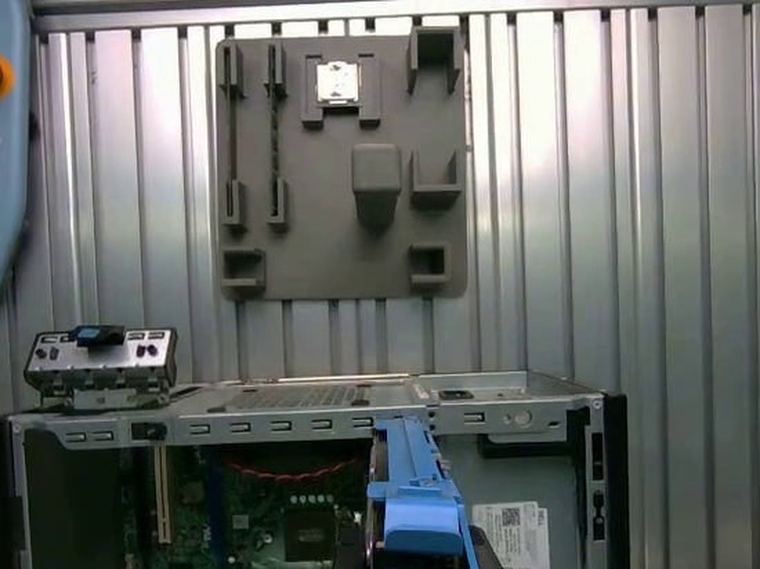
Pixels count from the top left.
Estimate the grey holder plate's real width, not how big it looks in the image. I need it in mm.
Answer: 201 mm
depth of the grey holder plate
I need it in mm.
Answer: 451 mm
